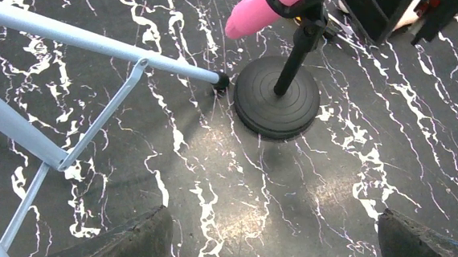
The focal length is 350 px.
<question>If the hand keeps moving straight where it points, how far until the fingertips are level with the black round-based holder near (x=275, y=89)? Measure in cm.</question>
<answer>The along-axis distance from the fingertips to the black round-based holder near (x=275, y=89) works out to 27.3 cm.</answer>
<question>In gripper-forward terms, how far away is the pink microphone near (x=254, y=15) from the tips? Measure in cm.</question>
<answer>The axial distance from the jaws to the pink microphone near (x=254, y=15) is 20.0 cm.</answer>
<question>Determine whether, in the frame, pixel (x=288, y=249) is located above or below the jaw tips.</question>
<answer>In the frame, pixel (x=288, y=249) is below the jaw tips.</answer>
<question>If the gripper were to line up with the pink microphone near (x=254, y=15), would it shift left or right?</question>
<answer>To grasp the pink microphone near (x=254, y=15), the jaws have to slide left.</answer>
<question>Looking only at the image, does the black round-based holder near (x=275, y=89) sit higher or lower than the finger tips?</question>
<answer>In the image, the black round-based holder near (x=275, y=89) appears higher than the finger tips.</answer>
